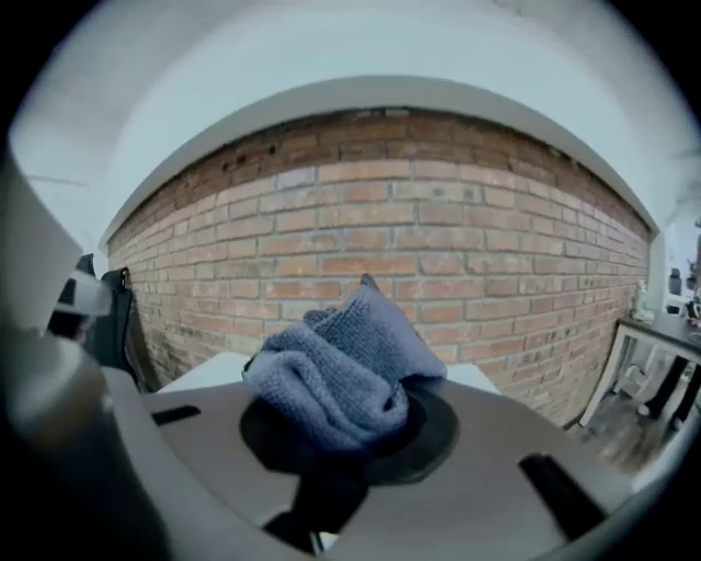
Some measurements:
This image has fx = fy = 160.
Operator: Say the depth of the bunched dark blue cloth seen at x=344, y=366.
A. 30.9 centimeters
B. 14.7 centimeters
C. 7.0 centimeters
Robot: C
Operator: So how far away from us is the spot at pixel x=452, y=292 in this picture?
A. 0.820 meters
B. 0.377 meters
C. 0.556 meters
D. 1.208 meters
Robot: B
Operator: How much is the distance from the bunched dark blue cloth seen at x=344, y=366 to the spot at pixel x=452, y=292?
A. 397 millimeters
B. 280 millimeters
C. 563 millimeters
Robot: A
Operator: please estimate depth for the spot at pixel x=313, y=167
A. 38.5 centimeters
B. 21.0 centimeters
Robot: A
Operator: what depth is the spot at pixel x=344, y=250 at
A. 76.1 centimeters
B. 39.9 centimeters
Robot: B
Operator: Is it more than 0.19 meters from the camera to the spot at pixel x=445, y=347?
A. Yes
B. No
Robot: A
